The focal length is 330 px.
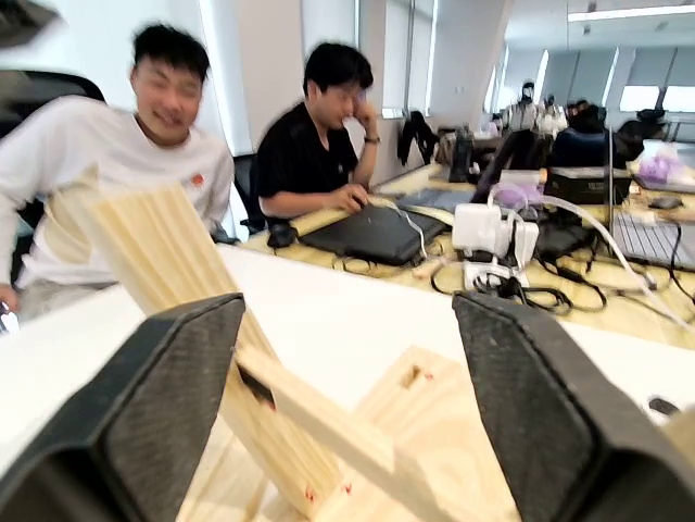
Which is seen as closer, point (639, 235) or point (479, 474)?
point (479, 474)

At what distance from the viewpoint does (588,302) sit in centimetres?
49.5

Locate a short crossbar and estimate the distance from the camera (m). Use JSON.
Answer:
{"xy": [326, 423], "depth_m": 0.136}

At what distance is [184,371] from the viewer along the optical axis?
68 mm

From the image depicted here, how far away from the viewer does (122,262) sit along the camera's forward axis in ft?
0.44

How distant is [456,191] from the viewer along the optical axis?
1123 mm

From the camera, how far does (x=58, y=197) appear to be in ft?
2.60

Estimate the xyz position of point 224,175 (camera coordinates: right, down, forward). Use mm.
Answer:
(-368, -315, 989)

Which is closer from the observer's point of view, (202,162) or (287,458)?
(287,458)

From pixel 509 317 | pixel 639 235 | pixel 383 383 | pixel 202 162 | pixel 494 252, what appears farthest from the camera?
pixel 202 162

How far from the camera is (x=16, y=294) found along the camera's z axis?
801 mm

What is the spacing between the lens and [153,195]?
0.15 meters

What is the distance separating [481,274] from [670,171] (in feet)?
4.18

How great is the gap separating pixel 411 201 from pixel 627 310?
2.114 feet

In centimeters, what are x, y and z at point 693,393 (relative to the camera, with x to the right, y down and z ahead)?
(35.0, 11.3, 32.6)

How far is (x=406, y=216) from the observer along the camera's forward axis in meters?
0.83

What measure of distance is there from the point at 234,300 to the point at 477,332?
67 millimetres

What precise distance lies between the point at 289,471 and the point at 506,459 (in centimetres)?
16.2
